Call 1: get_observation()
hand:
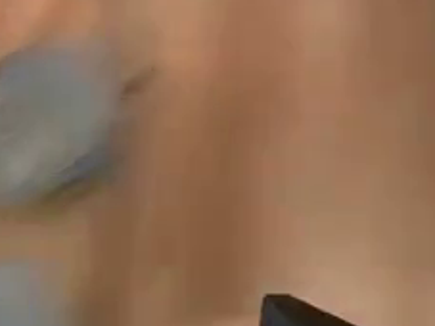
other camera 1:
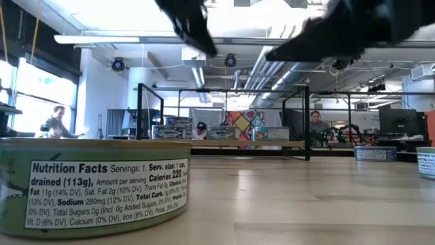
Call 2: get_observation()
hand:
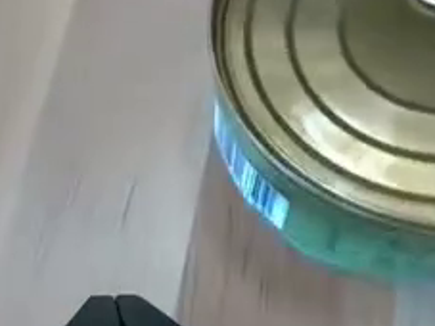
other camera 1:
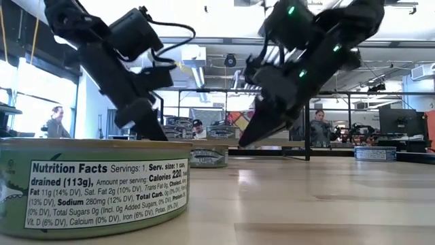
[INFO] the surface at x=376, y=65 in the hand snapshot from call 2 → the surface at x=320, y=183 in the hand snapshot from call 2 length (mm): 24
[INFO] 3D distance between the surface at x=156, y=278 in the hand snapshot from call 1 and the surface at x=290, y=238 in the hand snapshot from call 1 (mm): 75
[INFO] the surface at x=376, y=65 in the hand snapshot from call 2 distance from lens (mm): 120
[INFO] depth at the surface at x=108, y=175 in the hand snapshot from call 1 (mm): 324
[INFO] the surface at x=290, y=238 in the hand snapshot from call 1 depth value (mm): 348
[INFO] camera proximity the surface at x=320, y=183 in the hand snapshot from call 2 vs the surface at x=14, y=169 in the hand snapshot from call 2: surface at x=320, y=183 in the hand snapshot from call 2
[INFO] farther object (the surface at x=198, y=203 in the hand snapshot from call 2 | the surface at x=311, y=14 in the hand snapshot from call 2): surface at x=198, y=203 in the hand snapshot from call 2
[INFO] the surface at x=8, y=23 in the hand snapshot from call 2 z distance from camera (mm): 168
